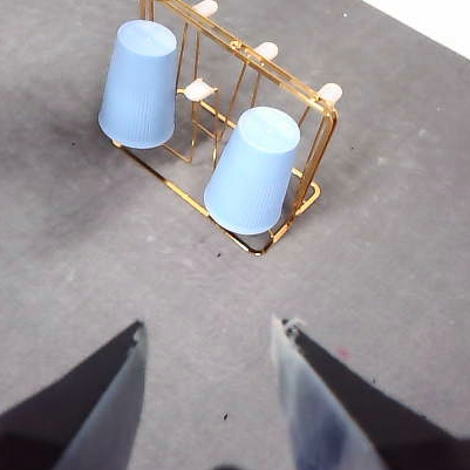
**Question:** What side-to-side motion aligns the claw with the blue cup seen at x=136, y=115? In cm, please.
**Answer:** Left 8.1 centimeters.

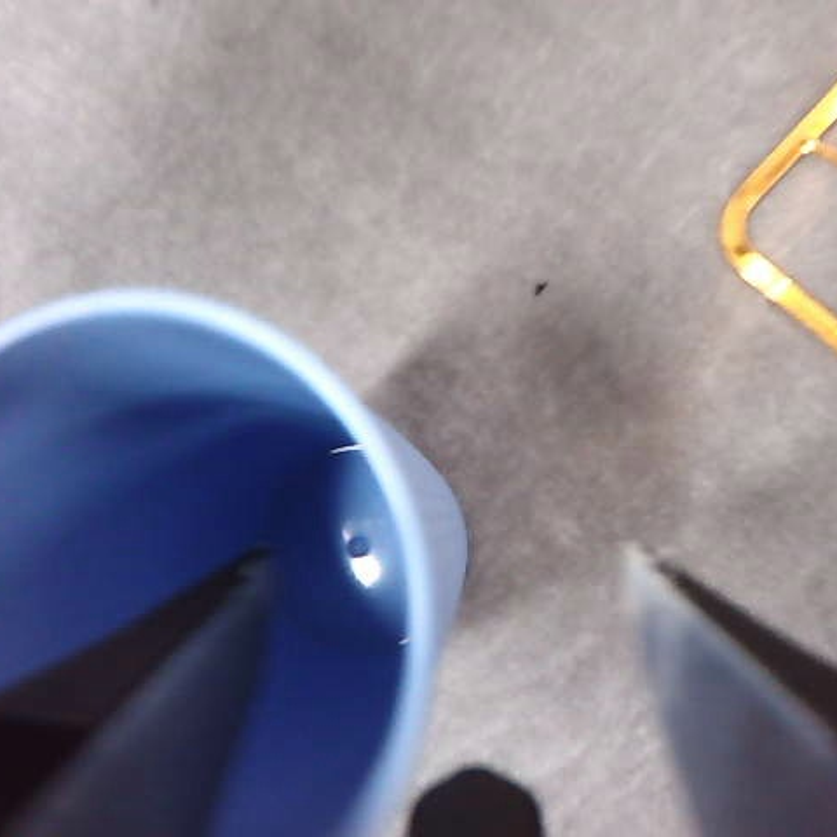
**Question:** What side-to-side motion aligns the claw with the blue cup seen at x=121, y=440? In cm, please.
**Answer:** Left 6.1 centimeters.

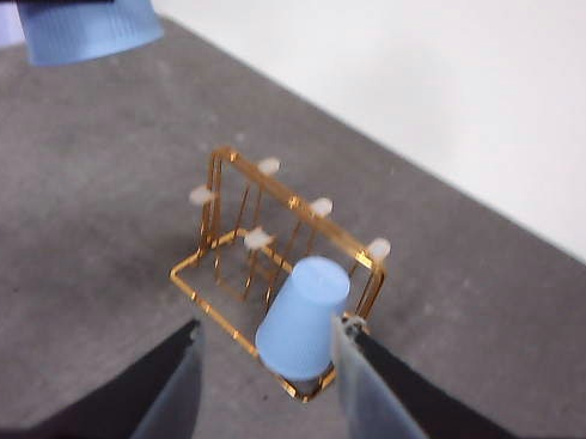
**Question:** What side-to-side motion aligns the claw with the blue cup seen at x=294, y=331? In cm, please.
**Answer:** Right 1.6 centimeters.

